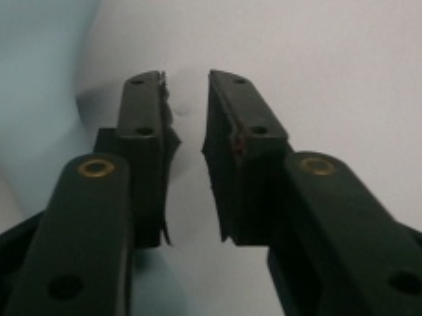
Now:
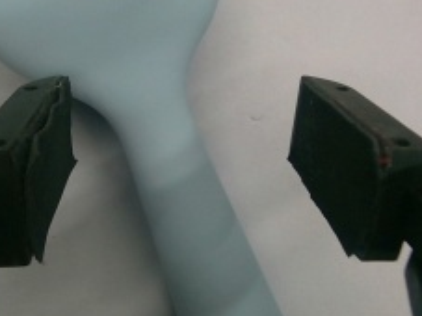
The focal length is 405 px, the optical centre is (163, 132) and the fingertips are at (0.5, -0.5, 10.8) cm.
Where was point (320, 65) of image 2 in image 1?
[258, 51]
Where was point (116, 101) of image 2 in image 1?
out of view
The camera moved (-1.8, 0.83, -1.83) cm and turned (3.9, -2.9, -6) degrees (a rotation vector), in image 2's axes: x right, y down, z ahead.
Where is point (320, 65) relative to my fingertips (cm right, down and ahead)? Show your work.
Same point in image 1: (258, 51)
Lens distortion: small
Corrected for the turn = (258, 51) rotated by (-3.9, 2.9, 6) degrees = (285, 90)
Parallax in x = 285 - 320 = -35 px
Pixels from centre = 285 - 163 = 122 px
Depth = (focal length * move right - pixels from centre * move ahead) / parallax = (405 * (-1.8) - 122 * (-1.83)) / (-35) = (-729 - (-223.26)) / (-35) = -505.74 / (-35) = 14.4 cm
Right of the camera = (x - centre x) * depth / focal length = (320 - 163) * 14.4 / 405 = 5.6 cm
Down from the camera = (y - centre y) * depth / focal length = (65 - 132) * 14.4 / 405 = -2.4 cm
From the fingertips = (right, down, depth) - fingertips = (5.6, -2.4, 14.4) - (0.5, -0.5, 10.8) = (5.1, -1.9, 3.6) cm
Is that point where the fingertips would close? no
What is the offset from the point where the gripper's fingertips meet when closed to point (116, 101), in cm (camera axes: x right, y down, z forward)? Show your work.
Same point in image 1: out of view, so can't triangulate
Estimated depth ~ 10.1 cm
Right of the camera = (x - centre x) * depth / focal length = (116 - 163) * 10.1 / 405 = -1.2 cm
Down from the camera = (y - centre y) * depth / focal length = (101 - 132) * 10.1 / 405 = -0.8 cm
From the fingertips = (right, down, depth) - fingertips = (-1.2, -0.8, 10.1) - (0.5, -0.5, 10.8) = (-1.7, -0.3, -0.7) cm
Is that point where the fingertips would close? yes
